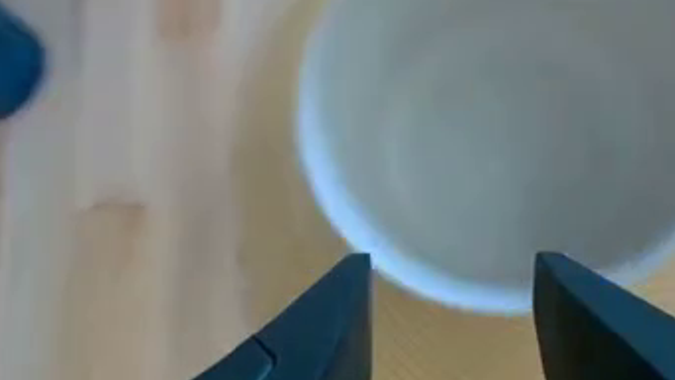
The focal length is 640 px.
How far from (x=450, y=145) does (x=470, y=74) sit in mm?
37

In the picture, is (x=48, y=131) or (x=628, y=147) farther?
(x=48, y=131)

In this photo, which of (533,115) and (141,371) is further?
(141,371)

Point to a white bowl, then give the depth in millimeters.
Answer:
[519, 103], 301 millimeters

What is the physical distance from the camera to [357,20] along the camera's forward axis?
279 millimetres

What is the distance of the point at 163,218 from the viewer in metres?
0.346

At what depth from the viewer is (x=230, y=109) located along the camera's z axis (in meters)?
0.350

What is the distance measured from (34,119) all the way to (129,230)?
94mm

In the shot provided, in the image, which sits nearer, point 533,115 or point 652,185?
point 652,185

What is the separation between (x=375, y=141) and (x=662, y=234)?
5.35 inches

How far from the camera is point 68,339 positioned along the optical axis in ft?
1.131

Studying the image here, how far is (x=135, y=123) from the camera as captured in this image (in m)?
0.364

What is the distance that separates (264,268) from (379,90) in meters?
0.104

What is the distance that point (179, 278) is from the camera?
33.5cm

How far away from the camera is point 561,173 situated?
11.35 inches

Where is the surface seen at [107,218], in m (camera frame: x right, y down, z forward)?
(-0.120, 0.015, 0.355)

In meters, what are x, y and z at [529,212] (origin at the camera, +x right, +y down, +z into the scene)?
(0.088, 0.010, 0.289)

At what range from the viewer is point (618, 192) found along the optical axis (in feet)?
0.905
